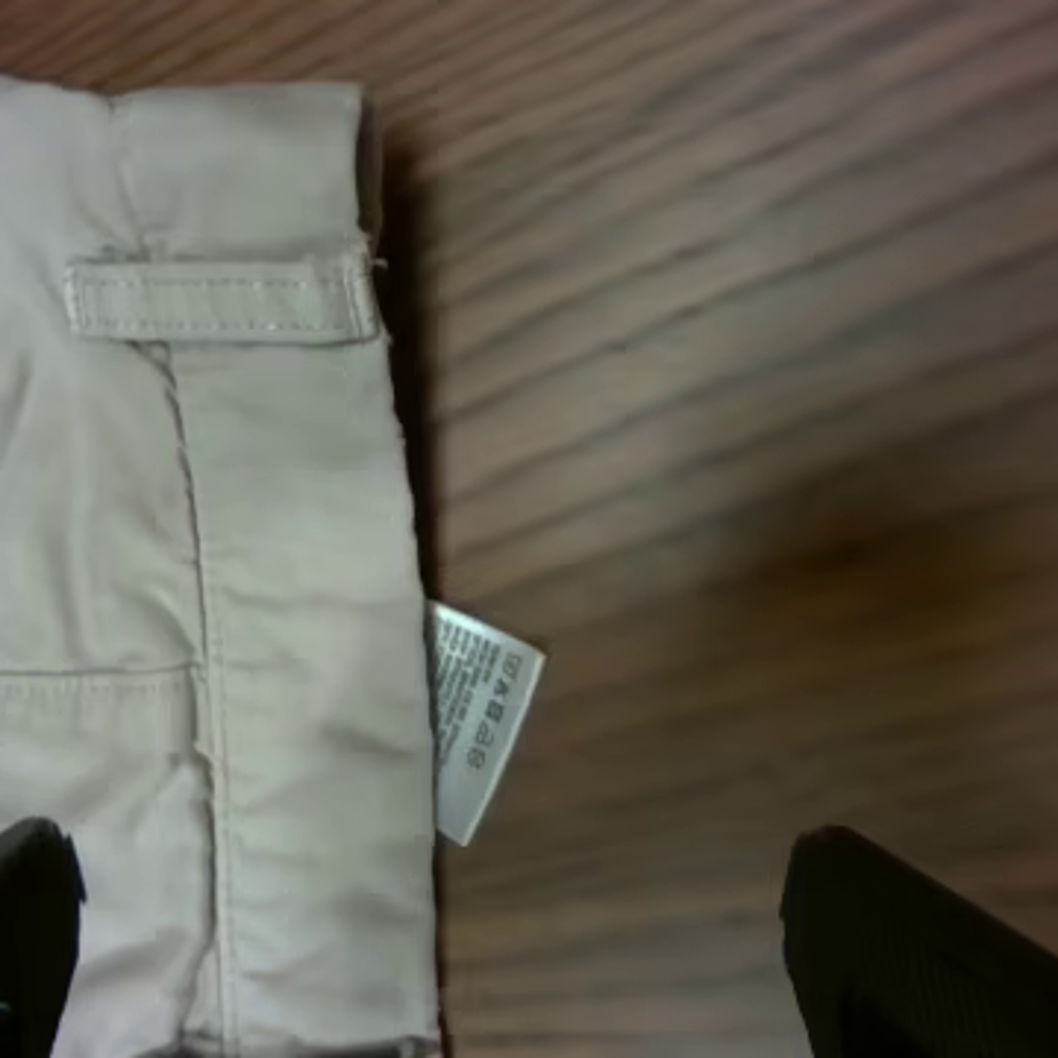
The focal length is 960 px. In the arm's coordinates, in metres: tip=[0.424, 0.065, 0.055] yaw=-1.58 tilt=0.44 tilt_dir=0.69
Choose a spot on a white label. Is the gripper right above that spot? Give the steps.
White label: at (486, 665)
Spot straight below the gripper: (545, 704)
Offset right in the image ≈ -0.010 m
Offset up in the image ≈ 0.006 m
Image right, in the arm's axes = (cos(yaw), sin(yaw)) = (cos(-1.58), sin(-1.58)) = (-0.009, -1.000)
Image up, in the arm's axes = (-sin(yaw), cos(yaw)) = (1.000, -0.009)
Move = offset right · image right + offset up · image up = -0.010 · (-0.009, -1.000) + 0.006 · (1.000, -0.009) = (0.006, 0.010) m
Target = tip + move = (0.424, 0.065) + (0.006, 0.010) = (0.430, 0.075) m
Length of the move = √(0.006² + 0.010²) = 0.012 m
Lined up (within 0.02 m)? 0.012 < 0.02, so yes
